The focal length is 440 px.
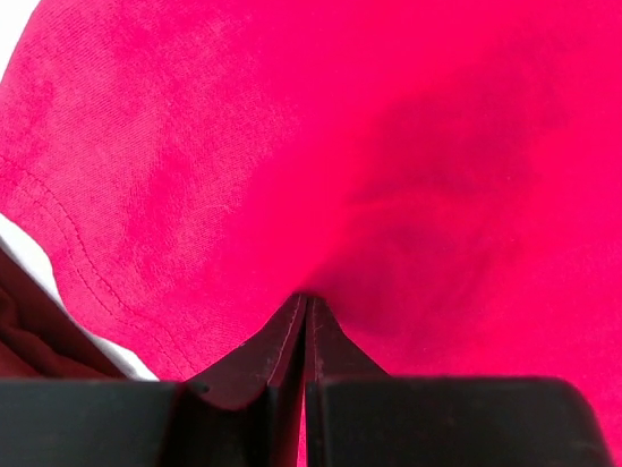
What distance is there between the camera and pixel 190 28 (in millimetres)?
122

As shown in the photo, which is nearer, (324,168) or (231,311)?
(324,168)

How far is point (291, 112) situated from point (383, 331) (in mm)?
73

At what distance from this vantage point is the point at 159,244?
144 millimetres

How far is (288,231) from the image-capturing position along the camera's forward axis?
134 mm

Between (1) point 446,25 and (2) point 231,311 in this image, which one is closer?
(1) point 446,25

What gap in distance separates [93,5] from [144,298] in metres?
0.089

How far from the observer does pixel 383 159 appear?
0.123 m

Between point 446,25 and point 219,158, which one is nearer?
point 446,25

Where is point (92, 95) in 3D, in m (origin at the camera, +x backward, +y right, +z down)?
(-0.133, -0.064, -0.040)

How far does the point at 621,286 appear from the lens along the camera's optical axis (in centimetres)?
12.2

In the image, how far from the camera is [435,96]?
0.379 feet

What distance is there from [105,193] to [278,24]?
0.245ft

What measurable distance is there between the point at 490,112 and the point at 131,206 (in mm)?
109

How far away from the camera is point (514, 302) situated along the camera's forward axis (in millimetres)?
131

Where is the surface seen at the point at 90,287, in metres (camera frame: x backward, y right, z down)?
(-0.155, -0.077, 0.019)

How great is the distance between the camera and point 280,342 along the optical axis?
9.8 cm

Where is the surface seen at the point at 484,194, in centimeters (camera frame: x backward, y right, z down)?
(-12.2, 4.8, -1.1)

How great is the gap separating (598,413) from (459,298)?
60 millimetres

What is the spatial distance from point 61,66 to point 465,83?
0.113 metres

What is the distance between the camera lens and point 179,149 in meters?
0.132
